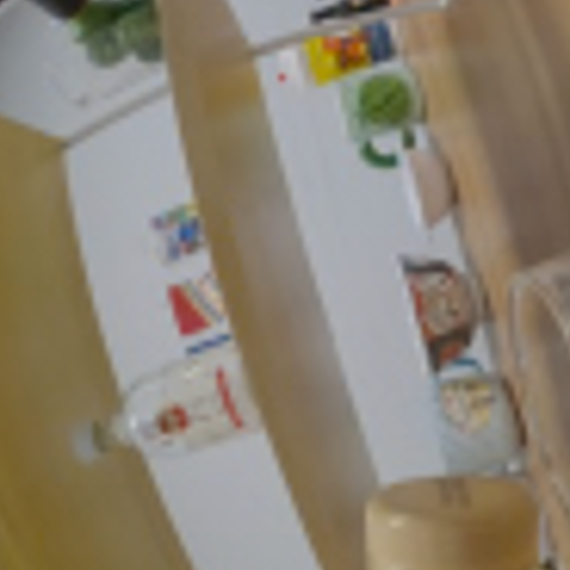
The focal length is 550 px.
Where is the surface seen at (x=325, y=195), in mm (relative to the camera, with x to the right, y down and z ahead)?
(137, -344, 2052)

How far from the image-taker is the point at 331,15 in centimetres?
64.5

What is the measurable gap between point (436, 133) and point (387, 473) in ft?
5.538

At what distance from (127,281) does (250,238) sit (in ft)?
6.847

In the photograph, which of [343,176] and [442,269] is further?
[343,176]

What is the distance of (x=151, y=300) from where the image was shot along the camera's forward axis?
85.50 inches

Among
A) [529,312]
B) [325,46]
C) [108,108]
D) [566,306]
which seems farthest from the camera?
[108,108]

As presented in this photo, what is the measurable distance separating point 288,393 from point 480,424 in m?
0.422

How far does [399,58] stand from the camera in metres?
0.646

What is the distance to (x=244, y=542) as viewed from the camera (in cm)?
209.7

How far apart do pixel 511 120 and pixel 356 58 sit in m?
0.371

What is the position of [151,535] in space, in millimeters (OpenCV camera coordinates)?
(-106, 172, 360)

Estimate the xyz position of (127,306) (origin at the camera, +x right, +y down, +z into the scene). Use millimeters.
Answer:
(-658, 56, 2192)

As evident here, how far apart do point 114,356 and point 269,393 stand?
2158 millimetres

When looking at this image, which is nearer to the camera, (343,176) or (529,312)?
(529,312)

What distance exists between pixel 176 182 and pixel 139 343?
656mm

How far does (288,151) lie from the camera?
2.081 m

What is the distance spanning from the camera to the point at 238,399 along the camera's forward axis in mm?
202

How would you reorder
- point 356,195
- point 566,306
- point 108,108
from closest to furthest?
point 566,306 < point 356,195 < point 108,108

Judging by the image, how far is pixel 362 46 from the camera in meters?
0.623

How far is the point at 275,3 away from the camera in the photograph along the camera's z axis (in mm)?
2120

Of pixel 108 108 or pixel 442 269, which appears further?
pixel 108 108

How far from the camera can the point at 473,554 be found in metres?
0.076
